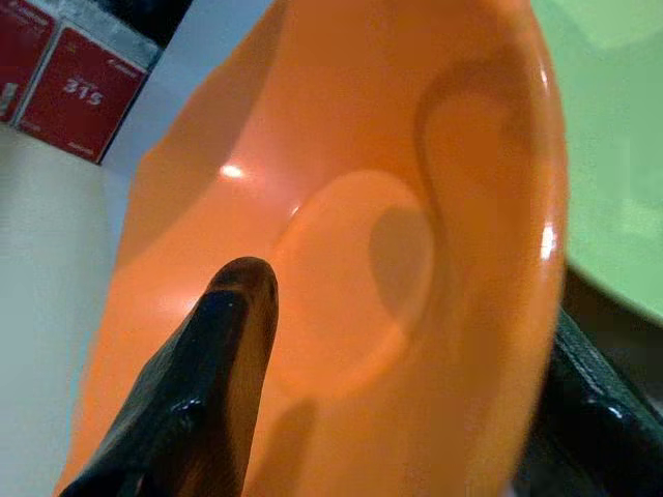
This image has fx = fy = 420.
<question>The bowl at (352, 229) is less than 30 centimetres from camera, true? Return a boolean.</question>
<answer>True</answer>
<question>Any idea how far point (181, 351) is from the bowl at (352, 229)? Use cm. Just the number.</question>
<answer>10.6</answer>
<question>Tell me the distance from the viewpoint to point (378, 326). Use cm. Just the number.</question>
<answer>14.2</answer>
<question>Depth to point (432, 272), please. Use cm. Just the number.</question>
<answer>13.0</answer>
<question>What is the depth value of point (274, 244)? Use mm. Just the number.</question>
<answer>195</answer>
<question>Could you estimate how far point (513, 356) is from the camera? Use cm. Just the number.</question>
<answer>6.1</answer>
